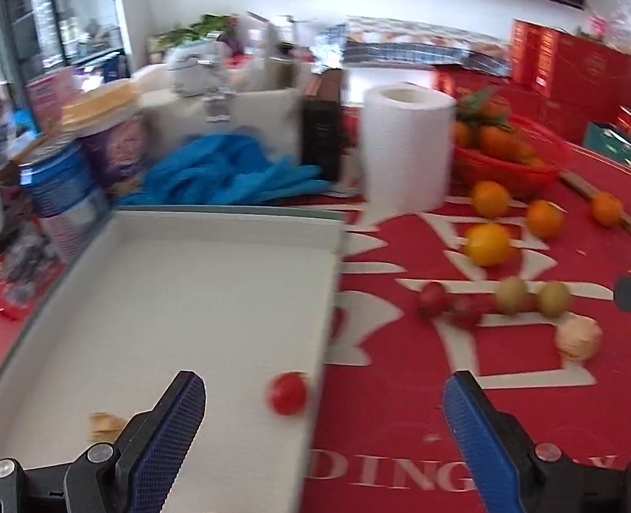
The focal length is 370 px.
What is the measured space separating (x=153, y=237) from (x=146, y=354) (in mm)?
126

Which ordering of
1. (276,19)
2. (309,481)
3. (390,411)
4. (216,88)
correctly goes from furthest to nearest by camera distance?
(276,19) → (216,88) → (390,411) → (309,481)

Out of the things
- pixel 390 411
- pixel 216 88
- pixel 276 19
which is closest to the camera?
pixel 390 411

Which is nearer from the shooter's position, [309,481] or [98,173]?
[309,481]

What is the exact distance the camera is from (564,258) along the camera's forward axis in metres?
0.268

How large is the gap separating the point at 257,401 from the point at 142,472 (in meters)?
0.134

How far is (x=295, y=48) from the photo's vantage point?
11.63 inches

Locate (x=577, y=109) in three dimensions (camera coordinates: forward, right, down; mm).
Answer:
(1162, 1069, -627)

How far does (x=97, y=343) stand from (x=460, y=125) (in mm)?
371

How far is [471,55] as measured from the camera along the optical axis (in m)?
1.358

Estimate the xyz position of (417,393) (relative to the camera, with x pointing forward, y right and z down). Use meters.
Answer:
(0.193, 0.058, 0.077)

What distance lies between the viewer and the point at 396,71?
1448mm

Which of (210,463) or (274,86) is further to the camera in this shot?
(274,86)

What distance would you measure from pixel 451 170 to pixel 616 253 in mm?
190

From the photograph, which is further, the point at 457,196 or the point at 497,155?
the point at 457,196

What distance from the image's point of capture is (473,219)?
1.031 ft

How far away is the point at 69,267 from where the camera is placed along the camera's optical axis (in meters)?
0.253

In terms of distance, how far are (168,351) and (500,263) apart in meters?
0.244

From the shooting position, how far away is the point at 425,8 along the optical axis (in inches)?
60.08

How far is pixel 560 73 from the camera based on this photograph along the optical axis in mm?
1096

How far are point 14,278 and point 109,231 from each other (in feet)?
0.368

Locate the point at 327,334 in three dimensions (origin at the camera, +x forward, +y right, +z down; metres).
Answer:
(0.217, 0.007, 0.046)

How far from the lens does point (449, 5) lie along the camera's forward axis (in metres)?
1.487
